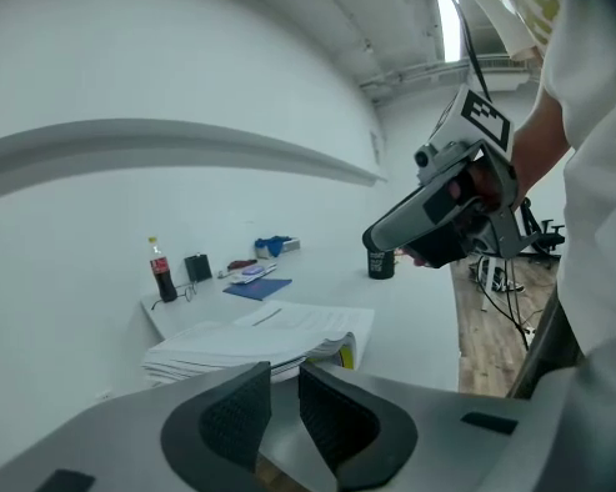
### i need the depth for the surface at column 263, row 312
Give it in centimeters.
41.7

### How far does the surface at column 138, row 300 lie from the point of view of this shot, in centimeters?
61.1

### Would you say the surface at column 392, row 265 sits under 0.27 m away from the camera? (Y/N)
N.

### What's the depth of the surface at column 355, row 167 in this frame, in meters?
2.260

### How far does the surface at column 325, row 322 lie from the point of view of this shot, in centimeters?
35.9

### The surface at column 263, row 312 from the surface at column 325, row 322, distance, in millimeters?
153

